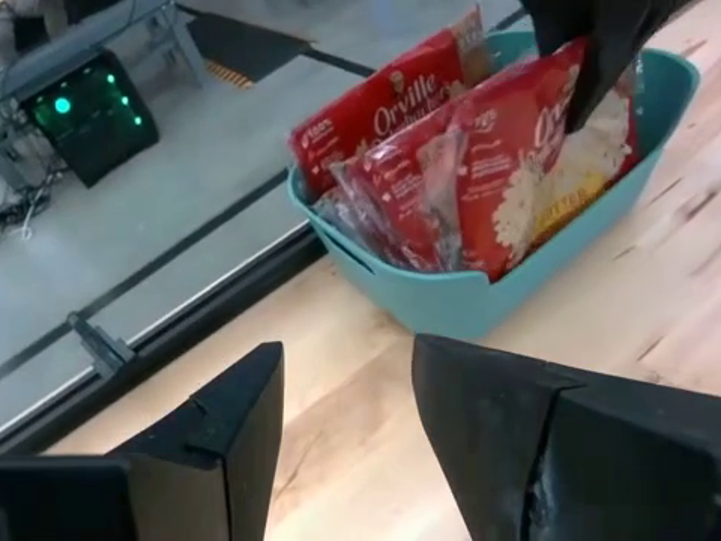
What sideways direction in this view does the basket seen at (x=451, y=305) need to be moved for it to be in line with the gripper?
Left.
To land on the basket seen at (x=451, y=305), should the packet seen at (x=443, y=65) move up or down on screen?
Down.
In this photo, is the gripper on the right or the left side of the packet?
Left.
